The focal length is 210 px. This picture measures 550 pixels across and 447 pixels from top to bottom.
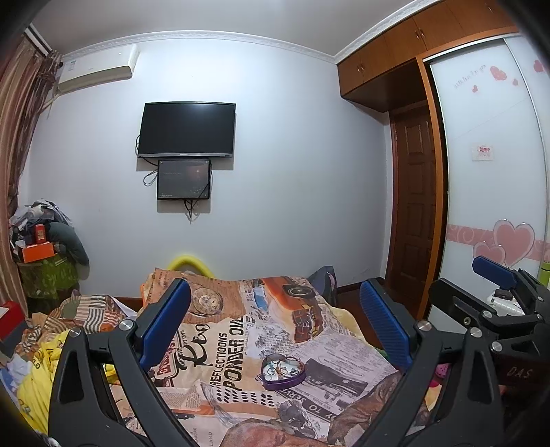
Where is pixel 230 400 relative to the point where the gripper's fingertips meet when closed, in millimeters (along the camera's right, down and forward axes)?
(-86, 309, 159)

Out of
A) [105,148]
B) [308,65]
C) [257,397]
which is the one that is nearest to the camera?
[257,397]

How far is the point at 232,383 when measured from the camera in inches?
13.89

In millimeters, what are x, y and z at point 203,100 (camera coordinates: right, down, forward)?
(-577, -969, 1429)

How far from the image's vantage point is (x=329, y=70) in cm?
177.4

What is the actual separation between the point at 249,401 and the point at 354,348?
0.322 metres

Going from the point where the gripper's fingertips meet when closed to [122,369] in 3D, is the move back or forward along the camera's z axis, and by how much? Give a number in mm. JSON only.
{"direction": "back", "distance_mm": 86}

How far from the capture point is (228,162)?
1557mm

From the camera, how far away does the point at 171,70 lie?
128.7 cm

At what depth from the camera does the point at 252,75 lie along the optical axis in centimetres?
153.2

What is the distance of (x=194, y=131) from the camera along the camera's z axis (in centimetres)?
137.4

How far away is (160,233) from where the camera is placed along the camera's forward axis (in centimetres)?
142.7

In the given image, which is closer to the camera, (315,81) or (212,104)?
(212,104)

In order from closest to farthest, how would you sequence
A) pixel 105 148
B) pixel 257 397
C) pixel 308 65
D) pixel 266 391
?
1. pixel 257 397
2. pixel 266 391
3. pixel 105 148
4. pixel 308 65

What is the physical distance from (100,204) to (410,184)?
284.0cm

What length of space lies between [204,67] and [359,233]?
7.093ft

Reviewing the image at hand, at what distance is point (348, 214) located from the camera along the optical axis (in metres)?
1.986

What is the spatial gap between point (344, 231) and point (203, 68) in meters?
2.001

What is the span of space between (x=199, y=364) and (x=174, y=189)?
49.25 inches

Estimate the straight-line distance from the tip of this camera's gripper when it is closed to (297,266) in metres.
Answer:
1.763

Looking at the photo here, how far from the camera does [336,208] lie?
1926 mm

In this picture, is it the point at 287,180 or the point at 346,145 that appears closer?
the point at 287,180

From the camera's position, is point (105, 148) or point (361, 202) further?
point (361, 202)

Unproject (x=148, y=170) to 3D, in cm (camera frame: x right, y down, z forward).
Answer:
(-95.5, -38.5, 134.9)

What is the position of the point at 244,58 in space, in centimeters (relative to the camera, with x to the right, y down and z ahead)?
(-28.1, -147.7, 148.3)

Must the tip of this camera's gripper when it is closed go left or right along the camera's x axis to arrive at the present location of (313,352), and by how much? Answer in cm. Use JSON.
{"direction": "right", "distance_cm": 10.0}

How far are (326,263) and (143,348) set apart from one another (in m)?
1.997
